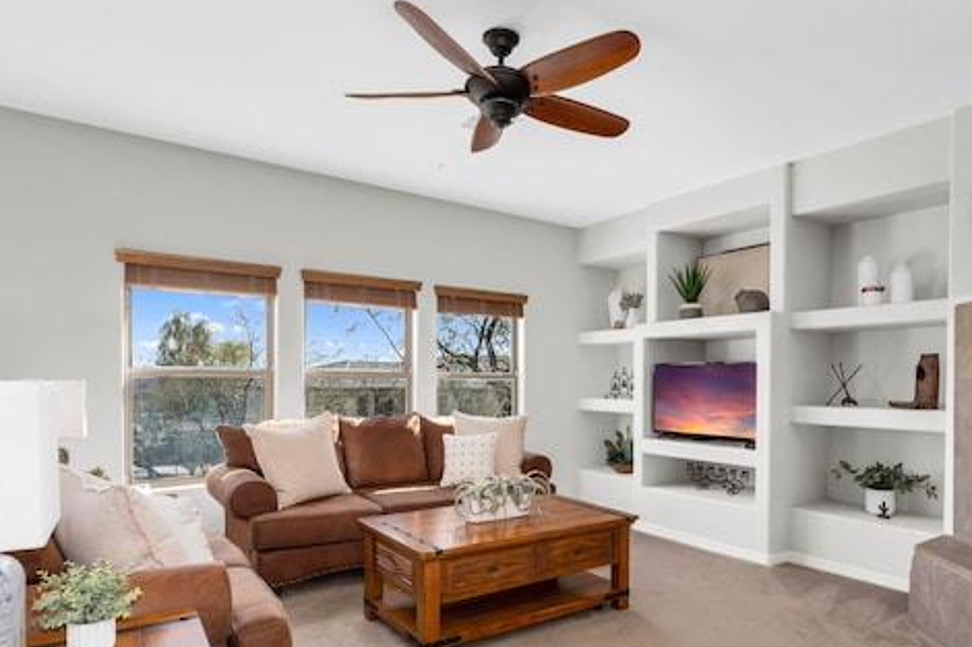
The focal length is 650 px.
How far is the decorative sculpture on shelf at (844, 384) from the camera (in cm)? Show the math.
Endpoints: (841, 361), (836, 405)
Physical size ≈ 31.8 cm
Apparent size = √((841 - 836)² + (405 - 361)²) = 44 px
Distance = focal length × physical size / apparent size = 650 × 31.8 / 44 = 469.8 cm
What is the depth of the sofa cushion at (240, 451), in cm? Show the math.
Endpoints: (218, 425), (260, 472)
Physical size ≈ 39.3 cm
Apparent size = √((260 - 218)² + (472 - 425)²) = 63 px
Distance = focal length × physical size / apparent size = 650 × 39.3 / 63 = 405.5 cm
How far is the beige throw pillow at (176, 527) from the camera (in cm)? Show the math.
Endpoints: (131, 488), (213, 559)
Physical size ≈ 34.3 cm
Apparent size = √((213 - 131)² + (559 - 488)²) = 108 px
Distance = focal length × physical size / apparent size = 650 × 34.3 / 108 = 206.4 cm
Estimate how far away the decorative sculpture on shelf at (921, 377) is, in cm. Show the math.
Endpoints: (924, 353), (923, 409)
Physical size ≈ 33.5 cm
Apparent size = √((924 - 923)² + (409 - 353)²) = 56 px
Distance = focal length × physical size / apparent size = 650 × 33.5 / 56 = 388.8 cm
